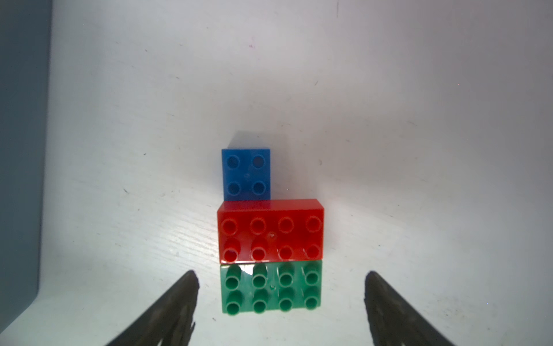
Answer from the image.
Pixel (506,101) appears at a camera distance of 15.6 cm.
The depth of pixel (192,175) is 14.3 cm.
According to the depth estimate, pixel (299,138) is 14.6 cm from the camera.
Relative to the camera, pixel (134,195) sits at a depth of 14.1 cm.
